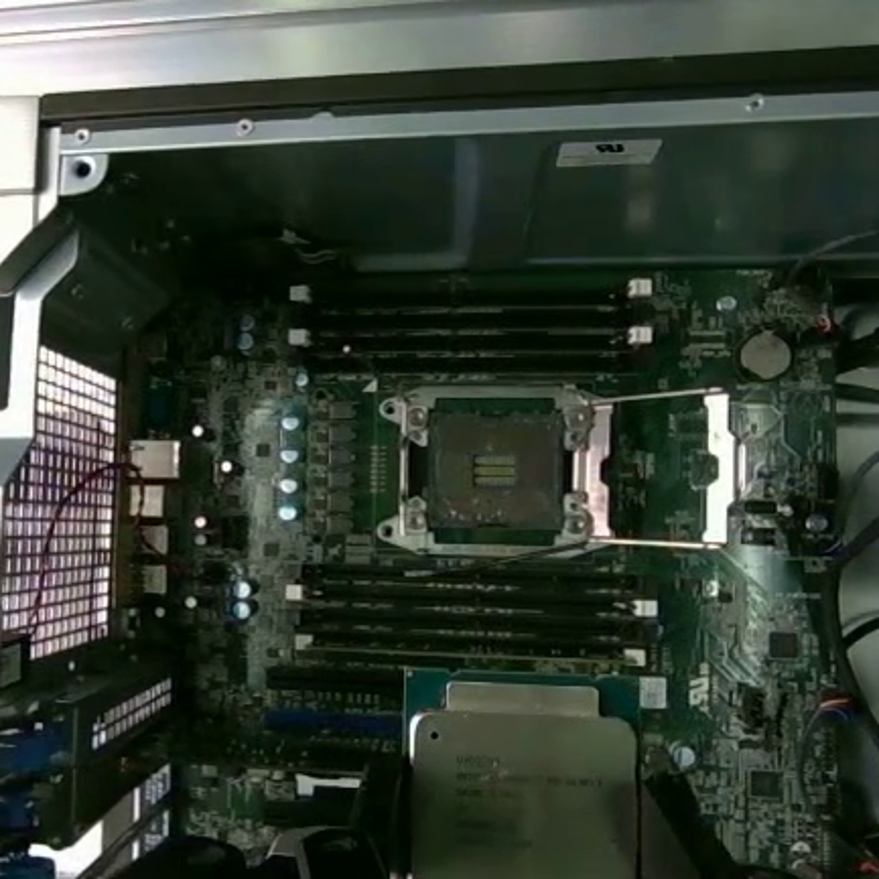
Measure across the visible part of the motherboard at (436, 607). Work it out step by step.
Actual size ≈ 27.4 cm
Edge pixels: (155, 607), (804, 607)
Size in pixels = 804 - 155 = 649 px
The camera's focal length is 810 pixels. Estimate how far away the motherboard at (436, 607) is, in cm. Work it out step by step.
Distance = focal length × actual size / size in pixels = 810 × 27.4 / 649 = 34.2 cm
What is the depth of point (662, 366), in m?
0.339
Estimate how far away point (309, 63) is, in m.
0.385
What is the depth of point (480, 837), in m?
0.141
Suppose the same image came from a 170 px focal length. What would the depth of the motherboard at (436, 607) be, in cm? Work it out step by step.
Distance = focal length × actual size / size in pixels = 170 × 27.4 / 649 = 7.2 cm
